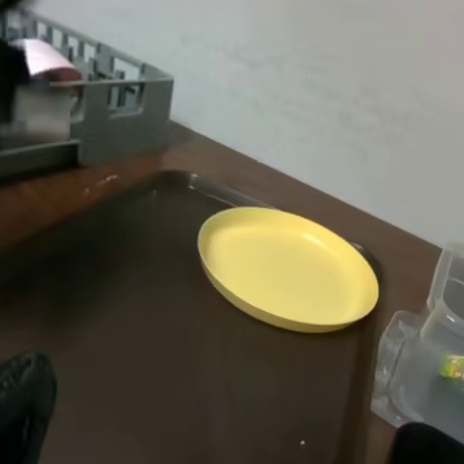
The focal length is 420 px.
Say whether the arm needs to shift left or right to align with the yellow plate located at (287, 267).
Right
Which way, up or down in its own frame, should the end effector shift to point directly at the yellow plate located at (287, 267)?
Down
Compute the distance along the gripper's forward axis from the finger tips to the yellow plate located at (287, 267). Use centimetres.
30.5 cm
